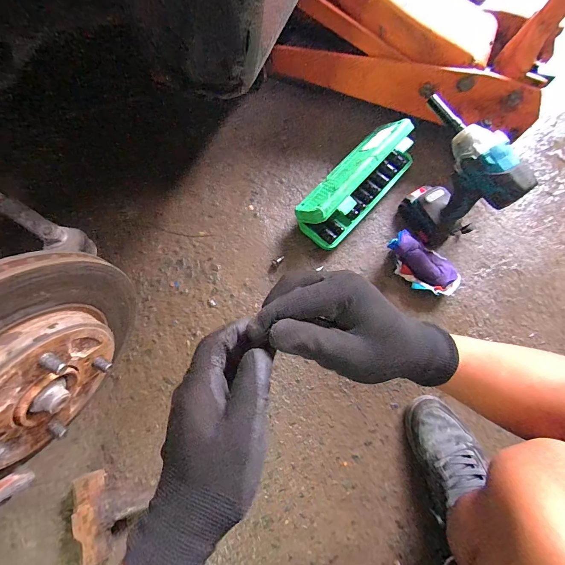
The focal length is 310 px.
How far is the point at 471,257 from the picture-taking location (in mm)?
650

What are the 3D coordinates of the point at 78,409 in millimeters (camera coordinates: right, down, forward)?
(-219, 137, 336)

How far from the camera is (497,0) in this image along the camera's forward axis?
3.697 feet

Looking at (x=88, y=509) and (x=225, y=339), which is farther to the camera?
(x=88, y=509)

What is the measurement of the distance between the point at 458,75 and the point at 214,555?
3.154 feet

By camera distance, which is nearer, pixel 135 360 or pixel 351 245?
pixel 135 360

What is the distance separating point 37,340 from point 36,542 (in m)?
0.52

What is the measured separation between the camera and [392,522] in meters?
0.54

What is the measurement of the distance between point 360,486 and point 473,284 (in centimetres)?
44.1

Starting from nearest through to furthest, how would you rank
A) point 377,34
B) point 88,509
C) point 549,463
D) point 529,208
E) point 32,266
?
point 549,463, point 32,266, point 88,509, point 377,34, point 529,208

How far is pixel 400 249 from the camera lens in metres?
0.60

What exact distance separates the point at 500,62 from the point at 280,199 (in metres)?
0.50

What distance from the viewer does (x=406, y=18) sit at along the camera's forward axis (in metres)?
0.55

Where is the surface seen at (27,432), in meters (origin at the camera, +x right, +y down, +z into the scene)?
(-0.232, 0.137, 0.286)

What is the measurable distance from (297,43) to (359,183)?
35.7 cm

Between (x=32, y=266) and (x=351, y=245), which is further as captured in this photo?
(x=351, y=245)

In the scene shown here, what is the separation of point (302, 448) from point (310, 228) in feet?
1.36

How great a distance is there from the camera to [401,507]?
1.776 feet

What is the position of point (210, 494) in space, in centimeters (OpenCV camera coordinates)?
(-4.3, 12.5, 18.5)

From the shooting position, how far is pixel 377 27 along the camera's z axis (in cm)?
58.7

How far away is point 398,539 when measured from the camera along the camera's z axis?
0.53m

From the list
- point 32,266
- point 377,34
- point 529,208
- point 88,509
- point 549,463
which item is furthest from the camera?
point 529,208

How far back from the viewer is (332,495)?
0.55m
